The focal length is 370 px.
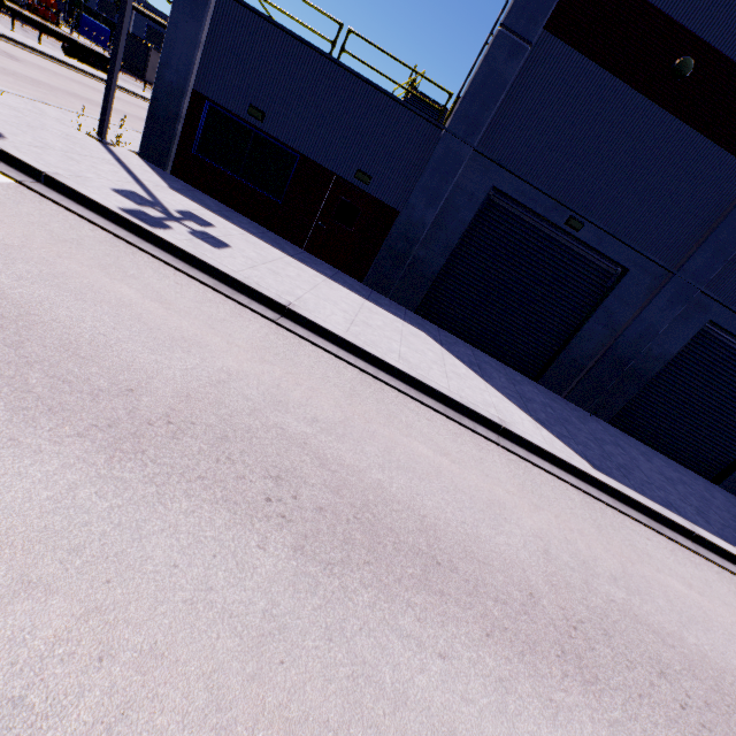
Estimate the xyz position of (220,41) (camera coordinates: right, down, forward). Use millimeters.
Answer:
(-4119, -9088, 10258)

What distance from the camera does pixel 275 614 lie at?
2744 millimetres

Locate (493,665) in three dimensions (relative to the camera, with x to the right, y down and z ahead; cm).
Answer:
(113, 266, 329)

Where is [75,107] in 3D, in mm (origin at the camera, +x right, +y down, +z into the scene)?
(-11234, -9998, 14125)

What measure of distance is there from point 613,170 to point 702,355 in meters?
6.93

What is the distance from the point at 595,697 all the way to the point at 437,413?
14.4ft

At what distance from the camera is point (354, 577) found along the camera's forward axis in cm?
333

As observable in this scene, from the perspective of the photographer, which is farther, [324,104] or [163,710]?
[324,104]

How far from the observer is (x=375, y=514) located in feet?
13.5

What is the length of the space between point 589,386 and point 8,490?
557 inches

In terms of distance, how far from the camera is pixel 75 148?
29.1 ft

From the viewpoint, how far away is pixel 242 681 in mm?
2326

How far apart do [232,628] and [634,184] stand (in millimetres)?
13470

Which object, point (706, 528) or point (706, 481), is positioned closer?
point (706, 528)

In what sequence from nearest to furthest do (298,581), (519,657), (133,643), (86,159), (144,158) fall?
1. (133,643)
2. (298,581)
3. (519,657)
4. (86,159)
5. (144,158)

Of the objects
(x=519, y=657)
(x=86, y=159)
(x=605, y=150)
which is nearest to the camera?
(x=519, y=657)

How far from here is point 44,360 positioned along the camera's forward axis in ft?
11.9

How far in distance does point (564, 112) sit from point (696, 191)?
14.3 feet

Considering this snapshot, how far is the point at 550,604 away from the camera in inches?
169

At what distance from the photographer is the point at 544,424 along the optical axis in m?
9.12

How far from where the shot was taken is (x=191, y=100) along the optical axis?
35.7 ft

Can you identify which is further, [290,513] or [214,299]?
[214,299]

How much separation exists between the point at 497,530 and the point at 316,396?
3139 millimetres
